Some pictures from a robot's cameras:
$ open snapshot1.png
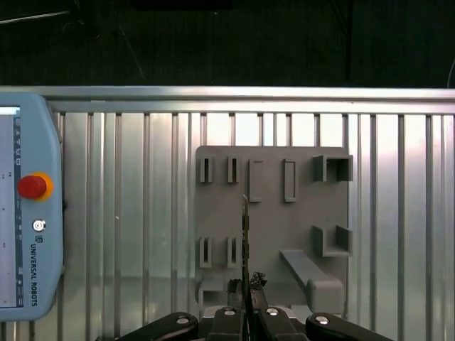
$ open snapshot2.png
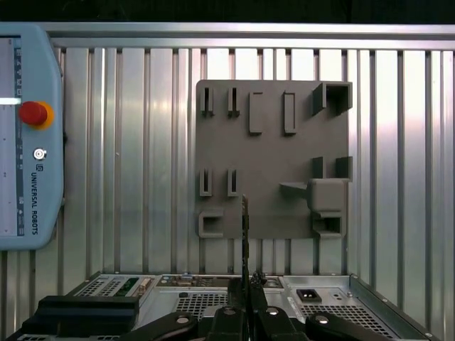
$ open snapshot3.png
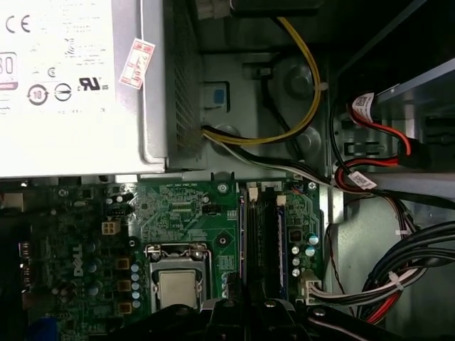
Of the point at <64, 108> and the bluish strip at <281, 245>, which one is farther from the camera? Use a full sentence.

Between the bluish strip at <281, 245> and the point at <64, 108>, the more distant from the lens is the bluish strip at <281, 245>.

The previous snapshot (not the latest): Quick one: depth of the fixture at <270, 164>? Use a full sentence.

Along the camera's viewing axis, the fixture at <270, 164> is 383 mm out.

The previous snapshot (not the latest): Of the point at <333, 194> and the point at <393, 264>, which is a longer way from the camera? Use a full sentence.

Given the point at <333, 194> and the point at <393, 264>, the farther one from the lens is the point at <393, 264>.

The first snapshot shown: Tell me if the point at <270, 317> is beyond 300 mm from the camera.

Nope.

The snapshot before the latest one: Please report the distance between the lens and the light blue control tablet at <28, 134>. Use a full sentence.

The z-distance from the camera to the light blue control tablet at <28, 134> is 356 mm.

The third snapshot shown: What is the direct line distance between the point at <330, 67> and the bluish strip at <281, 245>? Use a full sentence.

From the point at <330, 67> to the bluish strip at <281, 245> it is 150 mm.

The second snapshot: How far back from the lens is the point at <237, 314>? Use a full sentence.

The distance from the camera to the point at <237, 314> is 110 mm.

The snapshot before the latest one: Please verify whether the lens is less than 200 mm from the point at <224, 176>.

Nope.

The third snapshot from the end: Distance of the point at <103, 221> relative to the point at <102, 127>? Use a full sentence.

The actual distance between the point at <102, 127> and the point at <103, 221> is close to 133 mm.

